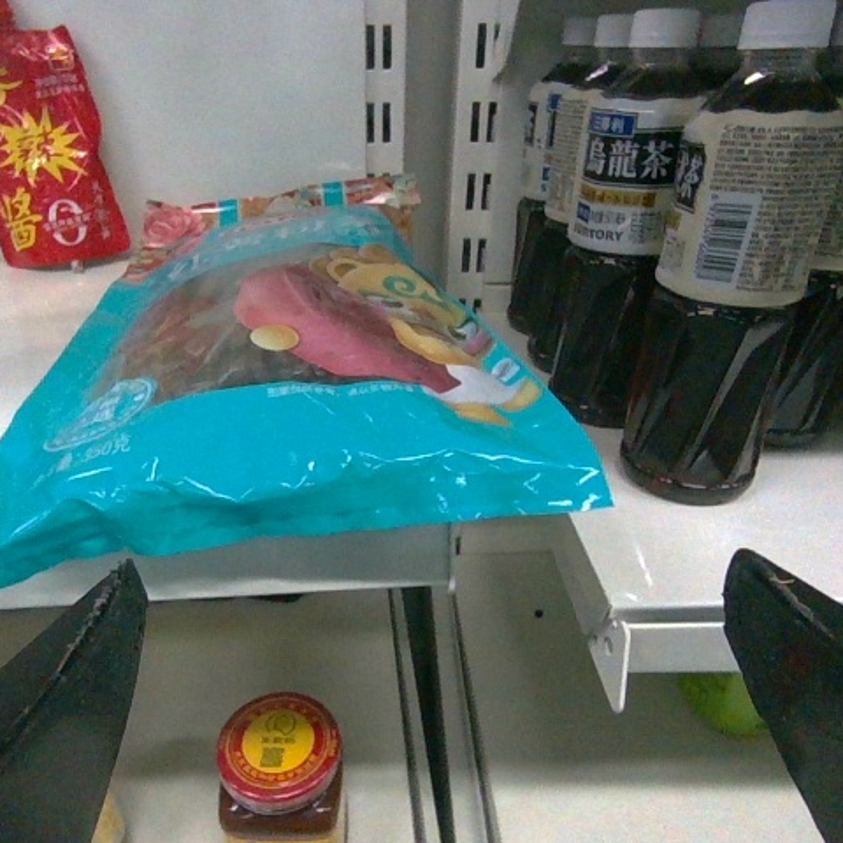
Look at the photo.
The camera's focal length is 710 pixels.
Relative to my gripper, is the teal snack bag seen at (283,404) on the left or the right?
left
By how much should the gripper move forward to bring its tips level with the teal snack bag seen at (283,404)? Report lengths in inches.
5.4 inches
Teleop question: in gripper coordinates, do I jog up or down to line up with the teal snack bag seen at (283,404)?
down
